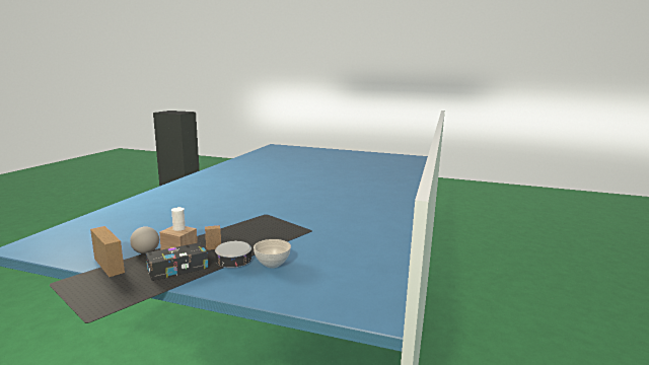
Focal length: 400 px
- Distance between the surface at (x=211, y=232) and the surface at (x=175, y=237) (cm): 8.8 cm
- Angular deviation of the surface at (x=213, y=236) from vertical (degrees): 0 degrees
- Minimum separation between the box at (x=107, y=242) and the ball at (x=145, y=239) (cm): 4.1 cm
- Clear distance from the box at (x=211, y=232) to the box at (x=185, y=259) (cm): 4.5 cm
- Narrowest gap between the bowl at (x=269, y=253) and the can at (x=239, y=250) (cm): 1.2 cm
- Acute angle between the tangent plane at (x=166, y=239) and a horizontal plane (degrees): 89 degrees
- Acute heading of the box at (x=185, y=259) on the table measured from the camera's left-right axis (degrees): 31 degrees
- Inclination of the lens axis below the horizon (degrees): 15 degrees
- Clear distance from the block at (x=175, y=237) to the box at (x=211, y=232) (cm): 2.1 cm
